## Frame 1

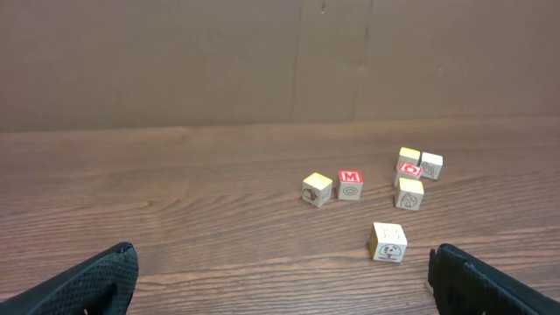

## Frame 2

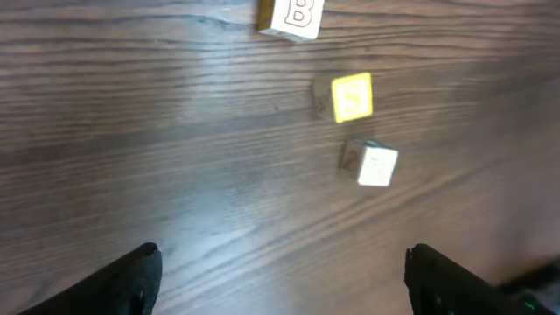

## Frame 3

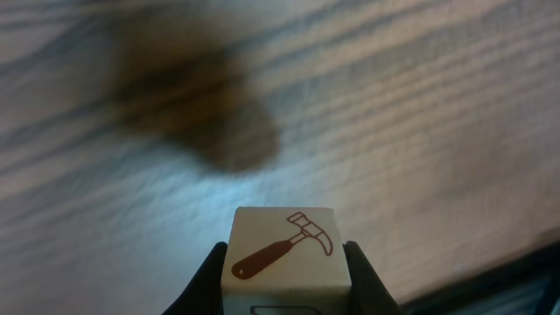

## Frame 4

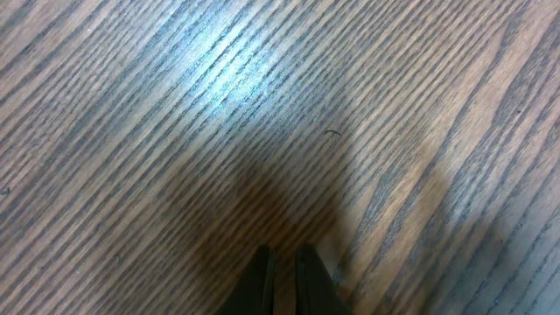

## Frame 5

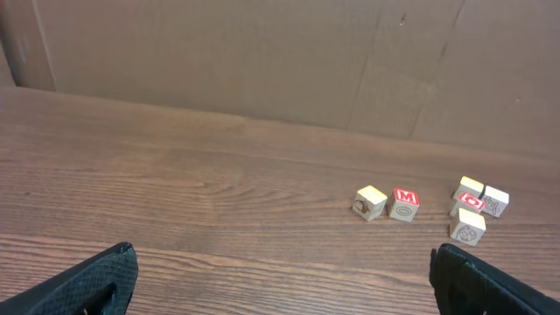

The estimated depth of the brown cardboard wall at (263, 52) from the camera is 564 mm.
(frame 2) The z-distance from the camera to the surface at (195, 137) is 197 mm.
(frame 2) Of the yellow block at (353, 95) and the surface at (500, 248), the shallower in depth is the yellow block at (353, 95).
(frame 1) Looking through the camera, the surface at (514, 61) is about 669 mm away.
